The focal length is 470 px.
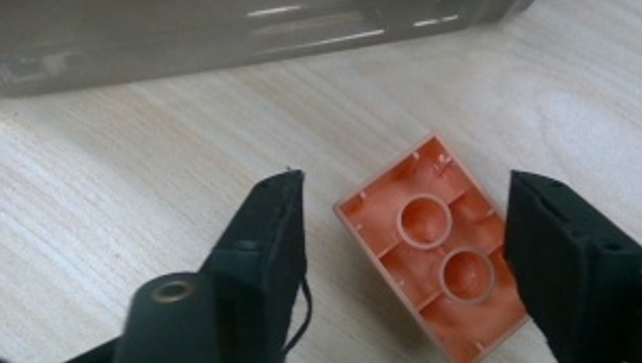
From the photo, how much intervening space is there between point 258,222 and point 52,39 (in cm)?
11.2

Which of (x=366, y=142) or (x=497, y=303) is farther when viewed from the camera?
(x=366, y=142)

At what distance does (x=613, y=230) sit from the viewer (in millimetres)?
69

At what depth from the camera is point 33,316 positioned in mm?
136

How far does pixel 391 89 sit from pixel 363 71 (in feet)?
0.033

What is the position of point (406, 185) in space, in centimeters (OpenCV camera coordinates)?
(2.1, 0.1, 11.4)

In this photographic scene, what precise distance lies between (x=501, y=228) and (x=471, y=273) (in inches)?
0.54

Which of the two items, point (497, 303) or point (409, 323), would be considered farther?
point (409, 323)

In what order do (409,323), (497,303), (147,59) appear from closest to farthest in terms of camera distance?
(497,303), (409,323), (147,59)

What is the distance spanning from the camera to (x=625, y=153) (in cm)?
13.1

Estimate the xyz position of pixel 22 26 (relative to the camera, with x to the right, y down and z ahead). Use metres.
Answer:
(-0.091, -0.048, 0.152)

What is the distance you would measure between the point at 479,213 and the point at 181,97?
0.308ft

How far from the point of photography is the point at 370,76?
0.467 feet

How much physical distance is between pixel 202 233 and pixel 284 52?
59 millimetres

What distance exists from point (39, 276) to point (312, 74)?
0.317ft

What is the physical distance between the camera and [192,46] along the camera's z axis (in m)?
0.147

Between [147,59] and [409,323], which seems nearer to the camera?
[409,323]

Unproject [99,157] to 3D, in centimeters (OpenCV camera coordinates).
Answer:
(-6.5, -0.7, 14.4)

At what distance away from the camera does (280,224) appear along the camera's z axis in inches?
3.16

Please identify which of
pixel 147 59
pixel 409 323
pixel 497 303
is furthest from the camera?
pixel 147 59

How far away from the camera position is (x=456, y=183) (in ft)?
0.372

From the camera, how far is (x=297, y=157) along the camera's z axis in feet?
0.456

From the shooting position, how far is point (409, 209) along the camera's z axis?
11.3 centimetres
